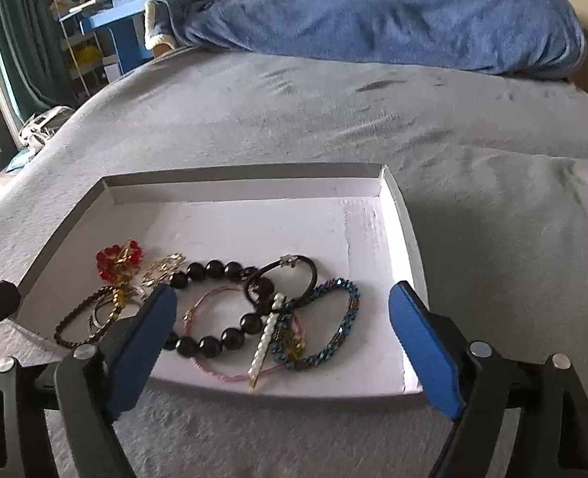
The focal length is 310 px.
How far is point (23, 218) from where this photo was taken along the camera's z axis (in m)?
0.31

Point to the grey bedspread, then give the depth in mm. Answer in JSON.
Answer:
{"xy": [486, 188], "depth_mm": 282}

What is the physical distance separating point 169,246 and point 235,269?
78 millimetres

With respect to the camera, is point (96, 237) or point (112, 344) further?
point (96, 237)

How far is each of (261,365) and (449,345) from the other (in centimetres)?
12.2

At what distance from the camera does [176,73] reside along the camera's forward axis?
2.260ft

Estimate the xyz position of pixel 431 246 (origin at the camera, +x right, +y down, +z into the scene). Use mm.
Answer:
(111, 8, 235)

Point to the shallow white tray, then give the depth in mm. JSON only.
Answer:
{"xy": [405, 229], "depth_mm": 206}

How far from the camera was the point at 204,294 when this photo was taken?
219mm

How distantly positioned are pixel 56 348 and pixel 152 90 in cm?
63.7

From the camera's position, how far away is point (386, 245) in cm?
23.6

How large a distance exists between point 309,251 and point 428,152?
0.691ft

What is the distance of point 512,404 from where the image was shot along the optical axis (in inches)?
2.45

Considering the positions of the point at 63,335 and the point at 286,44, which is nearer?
the point at 63,335

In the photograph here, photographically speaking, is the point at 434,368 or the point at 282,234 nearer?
the point at 434,368

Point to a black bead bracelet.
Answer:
(213,269)

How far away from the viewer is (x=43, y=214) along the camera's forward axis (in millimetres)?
310

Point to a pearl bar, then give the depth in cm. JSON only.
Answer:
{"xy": [268, 335], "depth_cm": 18.2}

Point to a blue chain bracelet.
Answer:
(341, 320)

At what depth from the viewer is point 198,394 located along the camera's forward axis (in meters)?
0.15

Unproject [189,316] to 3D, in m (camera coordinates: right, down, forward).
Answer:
(-0.071, 0.055, 0.203)

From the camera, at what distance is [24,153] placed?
128.0 centimetres
